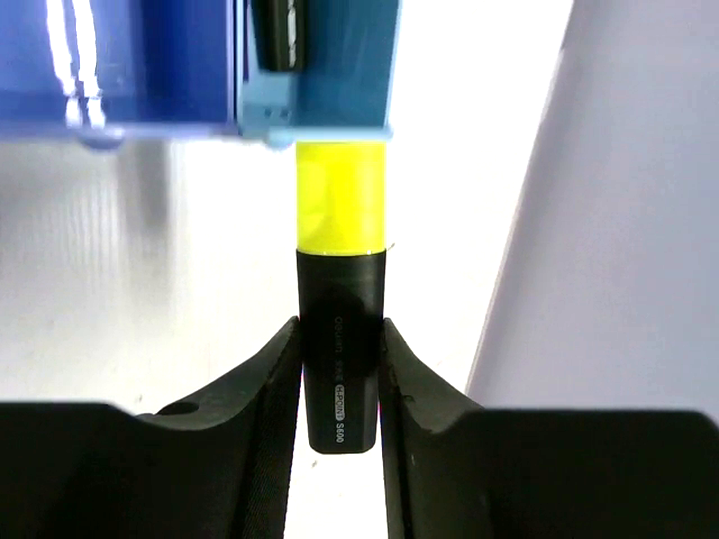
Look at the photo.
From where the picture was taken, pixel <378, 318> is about 13.8 cm away.
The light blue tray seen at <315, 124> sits 18.8 cm from the camera.
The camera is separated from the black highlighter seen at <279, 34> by 21.2 cm.
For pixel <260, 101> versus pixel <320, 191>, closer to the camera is pixel <320, 191>.
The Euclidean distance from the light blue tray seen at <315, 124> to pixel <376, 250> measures 8.4 cm.
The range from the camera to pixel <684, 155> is 36.9 cm.
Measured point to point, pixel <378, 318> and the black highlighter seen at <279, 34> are 15.7 cm apart.
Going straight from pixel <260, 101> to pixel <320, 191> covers 13.1 cm.
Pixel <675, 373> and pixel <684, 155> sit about 19.4 cm from each other.
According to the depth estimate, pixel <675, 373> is 39.8 cm from the camera.
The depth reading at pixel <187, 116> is 15.8 cm.
